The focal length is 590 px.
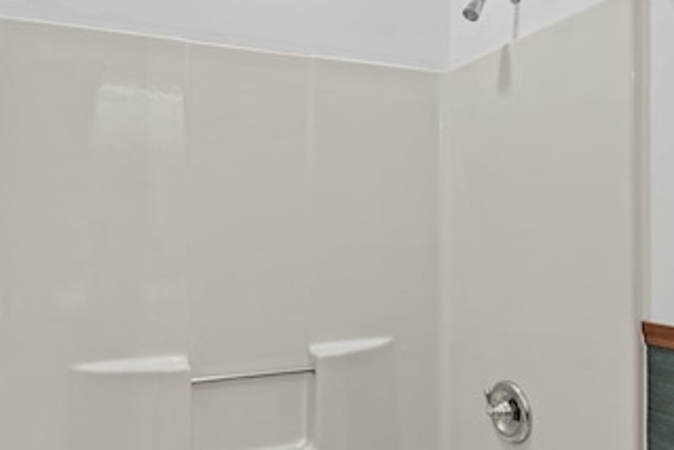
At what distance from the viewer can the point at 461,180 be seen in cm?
187

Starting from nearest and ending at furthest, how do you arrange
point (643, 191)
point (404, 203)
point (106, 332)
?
1. point (643, 191)
2. point (106, 332)
3. point (404, 203)

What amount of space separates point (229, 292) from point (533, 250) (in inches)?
33.7

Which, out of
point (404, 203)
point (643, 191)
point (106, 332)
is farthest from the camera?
point (404, 203)

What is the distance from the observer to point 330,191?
6.00 ft

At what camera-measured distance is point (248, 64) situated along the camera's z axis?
69.0 inches

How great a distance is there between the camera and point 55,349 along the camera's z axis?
4.96 ft

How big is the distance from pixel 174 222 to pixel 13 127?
0.46 meters

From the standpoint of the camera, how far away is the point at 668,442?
3.87 ft

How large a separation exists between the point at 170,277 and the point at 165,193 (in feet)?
0.77

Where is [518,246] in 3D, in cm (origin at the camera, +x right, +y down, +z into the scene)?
(50, 6, 161)

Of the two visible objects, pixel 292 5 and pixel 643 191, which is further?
pixel 292 5

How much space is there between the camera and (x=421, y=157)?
195 centimetres

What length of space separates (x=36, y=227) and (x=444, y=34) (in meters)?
1.45

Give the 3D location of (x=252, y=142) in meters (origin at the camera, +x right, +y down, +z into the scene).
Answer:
(-0.25, -0.24, 1.74)

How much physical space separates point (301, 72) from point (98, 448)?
121cm

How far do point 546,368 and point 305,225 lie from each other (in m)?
0.79

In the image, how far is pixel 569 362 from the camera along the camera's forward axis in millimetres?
1423

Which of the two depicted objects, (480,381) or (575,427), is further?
(480,381)

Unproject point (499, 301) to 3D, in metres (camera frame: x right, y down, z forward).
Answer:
(0.47, 0.22, 1.68)

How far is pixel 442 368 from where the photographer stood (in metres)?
1.93

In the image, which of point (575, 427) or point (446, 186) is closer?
point (575, 427)

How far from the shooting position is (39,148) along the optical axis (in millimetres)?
1527
